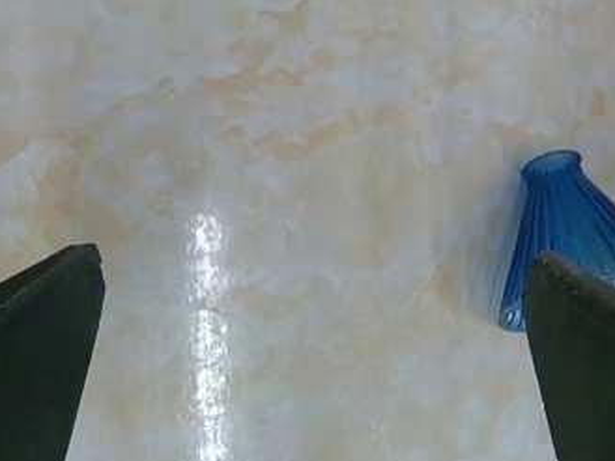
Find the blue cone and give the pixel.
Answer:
(578, 256)

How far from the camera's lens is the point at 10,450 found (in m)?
0.109

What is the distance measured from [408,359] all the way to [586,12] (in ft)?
0.784

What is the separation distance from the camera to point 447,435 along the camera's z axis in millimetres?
378

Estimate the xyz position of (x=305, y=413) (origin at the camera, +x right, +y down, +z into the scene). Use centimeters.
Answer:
(-0.1, 8.2, 33.5)

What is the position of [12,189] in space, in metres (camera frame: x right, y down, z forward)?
(-0.110, -0.015, 0.270)

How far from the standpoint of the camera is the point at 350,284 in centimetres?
34.7

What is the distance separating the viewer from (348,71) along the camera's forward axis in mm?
346

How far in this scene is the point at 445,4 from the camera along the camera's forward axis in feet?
1.238

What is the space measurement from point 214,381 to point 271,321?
3.6 centimetres

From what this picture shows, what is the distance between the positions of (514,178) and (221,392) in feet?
0.655

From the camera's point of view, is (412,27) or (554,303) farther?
(412,27)

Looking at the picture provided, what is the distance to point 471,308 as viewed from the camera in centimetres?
38.6

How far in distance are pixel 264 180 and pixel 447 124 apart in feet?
0.365

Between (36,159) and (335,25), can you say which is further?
(335,25)

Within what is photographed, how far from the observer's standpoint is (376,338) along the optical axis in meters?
0.355

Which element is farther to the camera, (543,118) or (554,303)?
(543,118)

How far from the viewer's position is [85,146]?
0.930 ft
